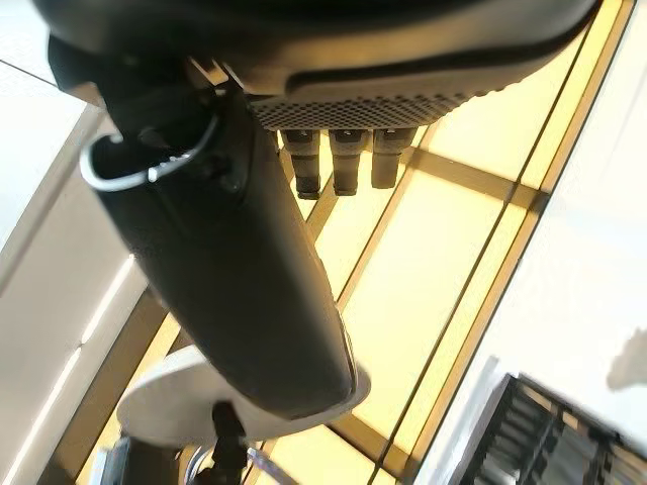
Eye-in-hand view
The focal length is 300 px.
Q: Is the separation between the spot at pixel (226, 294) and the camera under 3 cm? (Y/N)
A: N
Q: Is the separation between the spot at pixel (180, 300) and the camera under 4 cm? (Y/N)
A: N
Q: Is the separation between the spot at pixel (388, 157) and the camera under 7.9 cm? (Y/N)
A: N
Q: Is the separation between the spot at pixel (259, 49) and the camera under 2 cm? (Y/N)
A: N
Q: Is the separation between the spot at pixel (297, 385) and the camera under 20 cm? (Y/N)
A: Y
